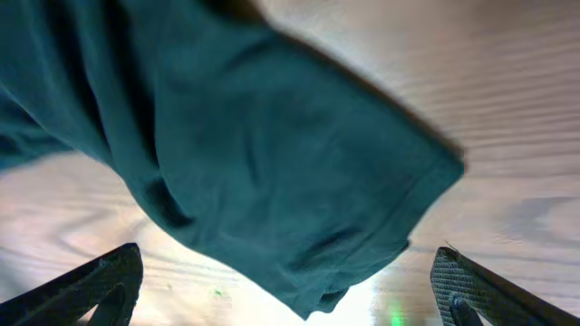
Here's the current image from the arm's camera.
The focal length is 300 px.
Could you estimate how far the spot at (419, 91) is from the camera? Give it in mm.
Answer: It's roughly 168 millimeters from the lens.
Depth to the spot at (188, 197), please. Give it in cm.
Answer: Depth: 22.9 centimeters.
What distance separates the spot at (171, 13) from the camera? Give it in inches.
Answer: Around 6.7 inches.
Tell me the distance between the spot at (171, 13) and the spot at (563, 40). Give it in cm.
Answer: My estimate is 20.6 centimeters.
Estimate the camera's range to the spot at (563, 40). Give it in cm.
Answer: I'd say 14.3 centimeters.
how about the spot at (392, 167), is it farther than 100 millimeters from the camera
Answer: yes
